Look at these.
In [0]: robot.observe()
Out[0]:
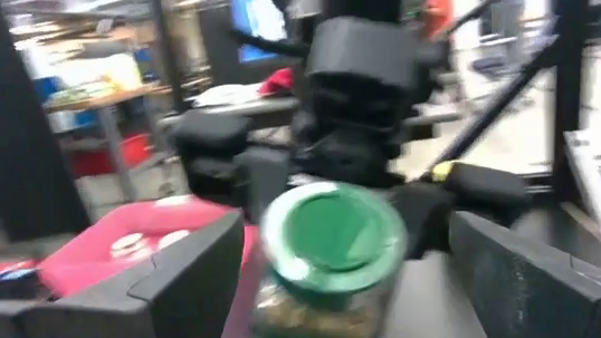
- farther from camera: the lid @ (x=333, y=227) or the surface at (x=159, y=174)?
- The surface at (x=159, y=174)
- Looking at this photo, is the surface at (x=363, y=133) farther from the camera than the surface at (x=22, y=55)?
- No
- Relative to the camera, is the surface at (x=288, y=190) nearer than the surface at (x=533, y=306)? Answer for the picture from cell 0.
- No
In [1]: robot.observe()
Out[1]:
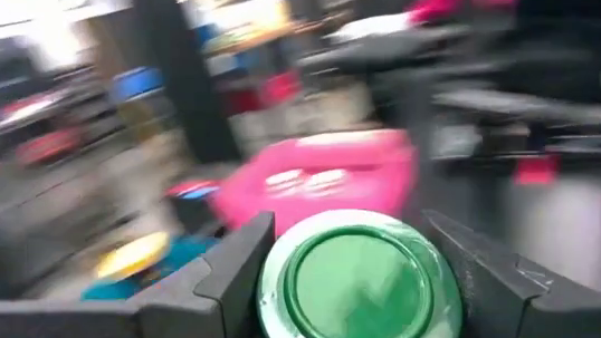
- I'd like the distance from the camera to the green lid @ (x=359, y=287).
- 3.3 inches
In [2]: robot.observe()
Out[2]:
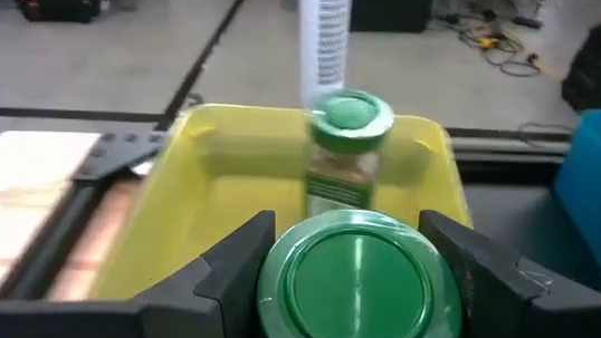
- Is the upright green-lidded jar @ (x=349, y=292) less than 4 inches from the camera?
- Yes
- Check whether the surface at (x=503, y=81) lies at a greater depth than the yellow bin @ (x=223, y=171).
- Yes
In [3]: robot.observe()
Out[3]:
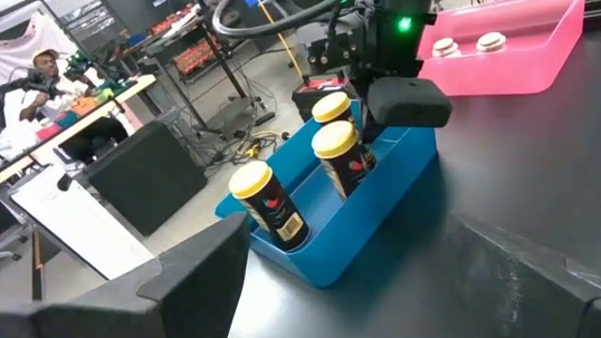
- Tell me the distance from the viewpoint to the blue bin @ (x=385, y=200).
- 15.7 inches
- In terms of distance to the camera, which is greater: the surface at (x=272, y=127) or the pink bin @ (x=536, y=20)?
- The surface at (x=272, y=127)
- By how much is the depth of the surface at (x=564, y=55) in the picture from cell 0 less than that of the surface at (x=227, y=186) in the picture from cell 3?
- 88.5 inches
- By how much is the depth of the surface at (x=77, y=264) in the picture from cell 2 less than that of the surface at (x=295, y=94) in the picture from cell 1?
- 123.9 inches
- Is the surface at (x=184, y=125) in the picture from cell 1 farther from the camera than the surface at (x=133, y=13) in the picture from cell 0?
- No
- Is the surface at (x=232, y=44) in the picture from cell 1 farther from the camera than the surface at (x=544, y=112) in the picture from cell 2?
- Yes
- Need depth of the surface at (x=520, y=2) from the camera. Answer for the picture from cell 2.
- 108.5 inches
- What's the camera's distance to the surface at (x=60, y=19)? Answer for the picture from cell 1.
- 157.1 inches
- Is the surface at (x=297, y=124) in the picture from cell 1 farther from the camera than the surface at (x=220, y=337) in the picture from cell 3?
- Yes
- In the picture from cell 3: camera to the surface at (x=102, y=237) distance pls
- 51.3 inches
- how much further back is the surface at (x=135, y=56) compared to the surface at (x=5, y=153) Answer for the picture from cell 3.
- 24.7 inches
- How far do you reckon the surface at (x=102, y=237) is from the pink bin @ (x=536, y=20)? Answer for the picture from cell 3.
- 54.8 inches
